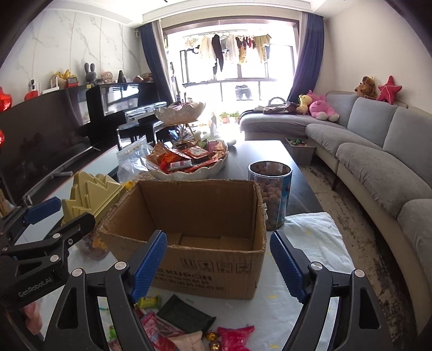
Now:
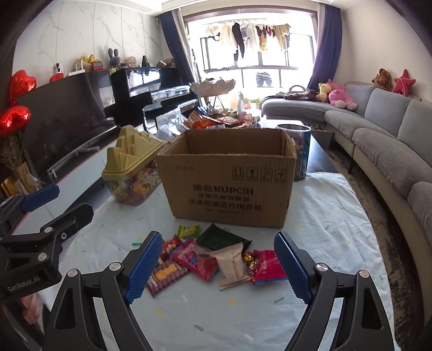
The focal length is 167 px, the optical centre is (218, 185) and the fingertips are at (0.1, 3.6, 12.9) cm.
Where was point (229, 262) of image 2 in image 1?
[188, 347]
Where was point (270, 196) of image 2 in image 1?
[233, 281]
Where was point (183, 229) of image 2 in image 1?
[143, 300]
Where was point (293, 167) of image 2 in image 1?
[261, 259]
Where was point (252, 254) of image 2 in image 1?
[215, 333]
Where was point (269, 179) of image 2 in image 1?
[229, 271]
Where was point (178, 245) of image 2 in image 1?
[140, 317]
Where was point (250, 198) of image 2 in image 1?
[209, 282]
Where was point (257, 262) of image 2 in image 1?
[220, 341]
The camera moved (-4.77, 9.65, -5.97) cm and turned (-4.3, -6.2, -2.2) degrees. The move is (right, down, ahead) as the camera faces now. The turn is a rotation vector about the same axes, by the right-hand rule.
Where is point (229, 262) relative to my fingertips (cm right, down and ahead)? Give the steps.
Match in image 1: (188, 347)
Lens distortion: too large to triangulate
Depth ≈ 21.9 cm
Right of the camera ≈ 1.5 cm
Down from the camera ≈ 10.8 cm
From the fingertips = (right, down, depth) − fingertips = (1.5, 10.8, 21.9) − (0.1, 3.6, 12.9) = (1.4, 7.2, 9.0) cm
Would closing now pinch that exact spot? no
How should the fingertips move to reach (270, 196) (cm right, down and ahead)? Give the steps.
Match in image 1: (233, 281)
Lens distortion: too large to triangulate
Depth ≈ 26.0 cm
Right of the camera ≈ 8.4 cm
Down from the camera ≈ 1.7 cm
From the fingertips = (right, down, depth) − fingertips = (8.4, 1.7, 26.0) − (0.1, 3.6, 12.9) = (8.3, -1.9, 13.1) cm
Would closing now pinch that exact spot? no
